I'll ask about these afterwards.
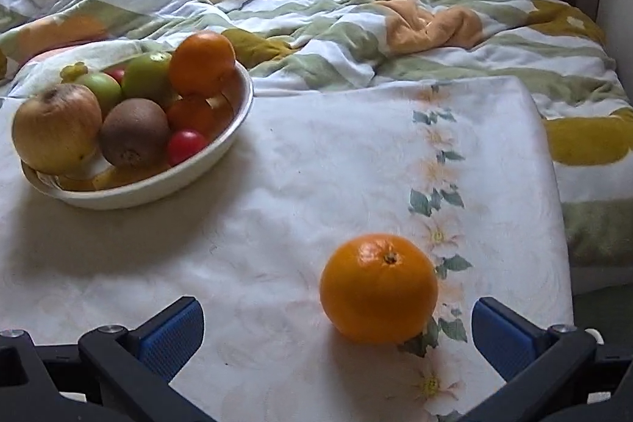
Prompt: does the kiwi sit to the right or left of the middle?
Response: Left

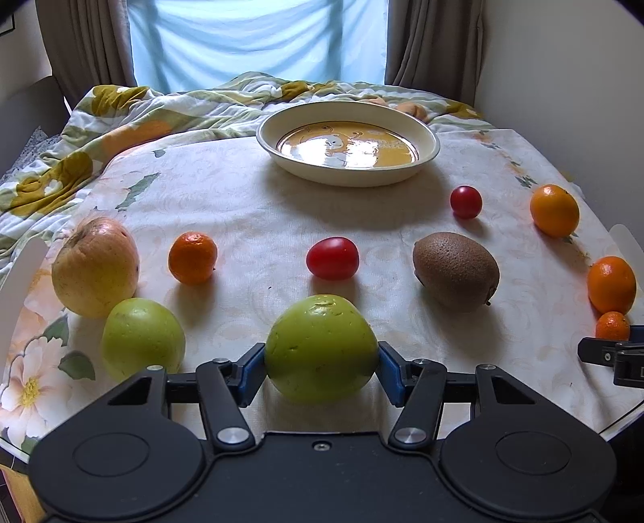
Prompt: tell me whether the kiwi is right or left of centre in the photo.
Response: Right

